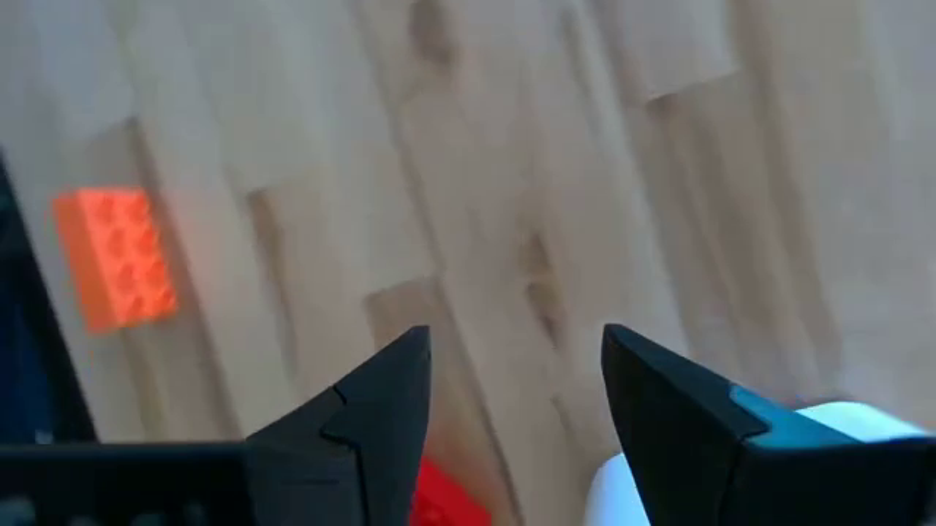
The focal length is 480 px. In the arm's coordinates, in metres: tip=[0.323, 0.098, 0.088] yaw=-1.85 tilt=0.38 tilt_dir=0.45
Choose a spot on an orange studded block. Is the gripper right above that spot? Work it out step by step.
Orange studded block: at (108, 231)
Spot straight below the gripper: (559, 293)
Offset right in the image ≈ -0.203 m
Offset up in the image ≈ 0.026 m
Image right, in the arm's axes = (cos(yaw), sin(yaw)) = (cos(-1.85), sin(-1.85)) = (-0.276, -0.961)
Image up, in the arm's axes = (-sin(yaw), cos(yaw)) = (0.961, -0.276)
Move = offset right * image right + offset up * image up = -0.203 * (-0.276, -0.961) + 0.026 * (0.961, -0.276) = (0.081, 0.188) m
New position = tip + move = (0.323, 0.098) + (0.081, 0.188) = (0.404, 0.286) m
Distance to move = sqrt(0.081^2 + 0.188^2) = 0.205 m
Lined up (within 0.02 m)? 0.205 >= 0.02, so no
